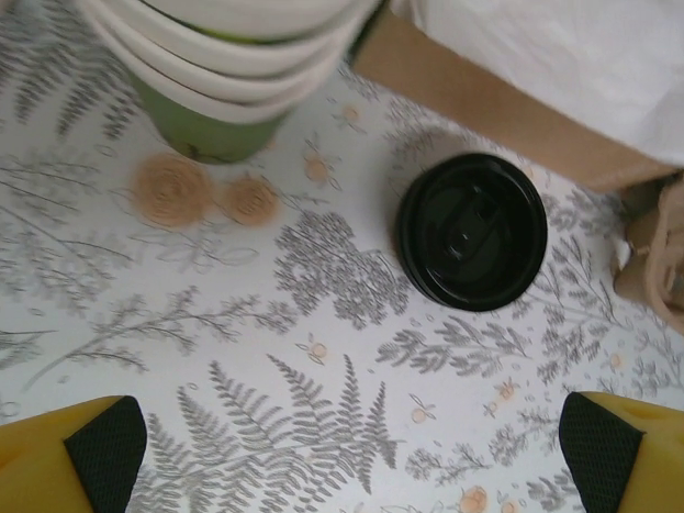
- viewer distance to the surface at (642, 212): 12.9 inches
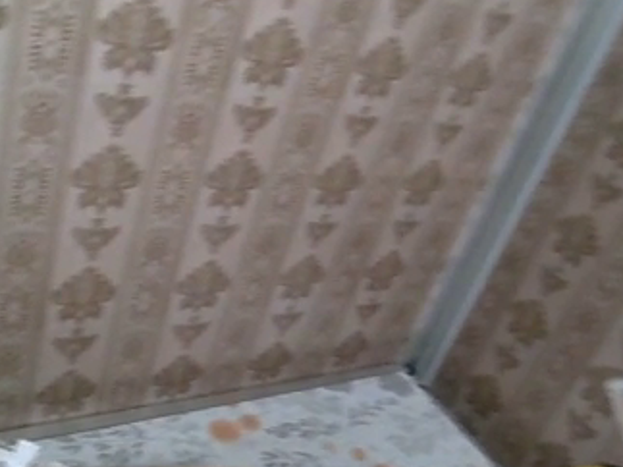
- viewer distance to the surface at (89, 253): 29.1 inches
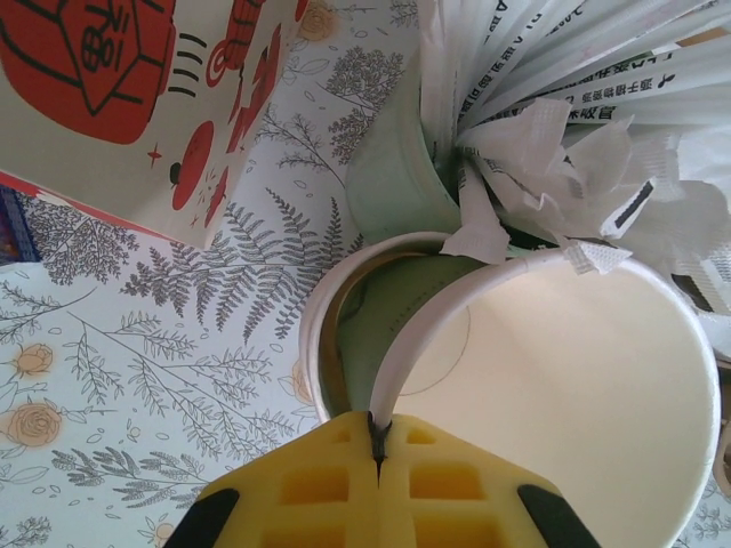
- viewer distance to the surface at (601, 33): 6.2 inches
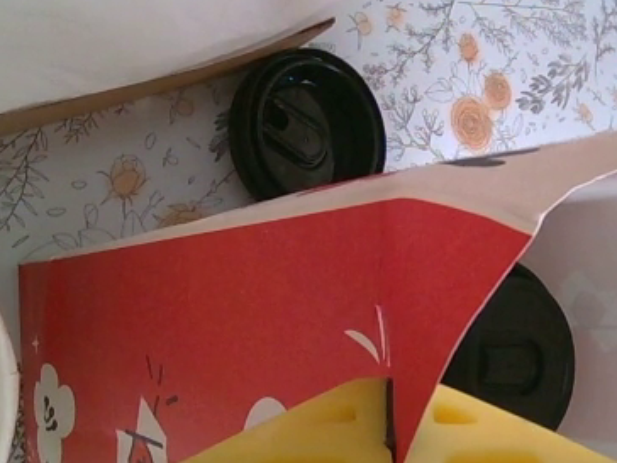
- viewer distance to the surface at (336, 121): 14.7 inches
